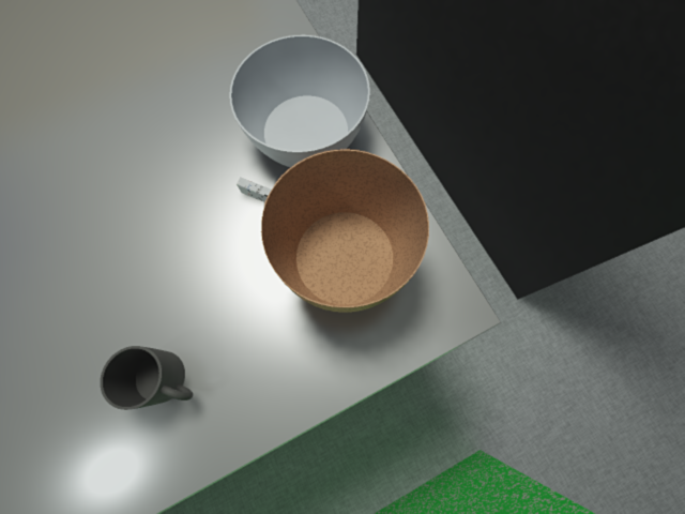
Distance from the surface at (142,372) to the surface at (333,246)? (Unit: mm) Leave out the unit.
323
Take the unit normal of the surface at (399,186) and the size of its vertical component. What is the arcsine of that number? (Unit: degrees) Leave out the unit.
4
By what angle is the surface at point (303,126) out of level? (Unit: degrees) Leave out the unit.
0
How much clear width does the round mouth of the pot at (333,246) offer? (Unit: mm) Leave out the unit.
197
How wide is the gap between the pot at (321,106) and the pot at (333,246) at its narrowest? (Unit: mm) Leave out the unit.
32
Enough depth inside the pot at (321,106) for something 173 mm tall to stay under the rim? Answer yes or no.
No
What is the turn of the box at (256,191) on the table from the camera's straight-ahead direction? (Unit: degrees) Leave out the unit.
66
